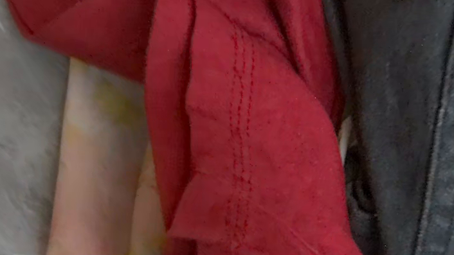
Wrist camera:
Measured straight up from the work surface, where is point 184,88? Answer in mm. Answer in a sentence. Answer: Its height is 58 mm.
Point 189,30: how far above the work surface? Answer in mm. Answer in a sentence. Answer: It's 58 mm up.
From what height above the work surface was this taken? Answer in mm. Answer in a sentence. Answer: The camera is at 179 mm.
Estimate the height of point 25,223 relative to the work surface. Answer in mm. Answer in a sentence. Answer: It's 0 mm up.
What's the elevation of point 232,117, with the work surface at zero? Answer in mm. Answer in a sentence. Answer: Its height is 62 mm.
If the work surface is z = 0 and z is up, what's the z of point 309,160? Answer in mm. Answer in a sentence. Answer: It's 65 mm up.
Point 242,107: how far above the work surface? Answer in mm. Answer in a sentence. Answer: It's 62 mm up.
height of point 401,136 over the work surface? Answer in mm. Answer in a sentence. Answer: Its height is 92 mm.
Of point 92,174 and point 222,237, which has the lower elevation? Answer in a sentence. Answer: It's point 92,174.
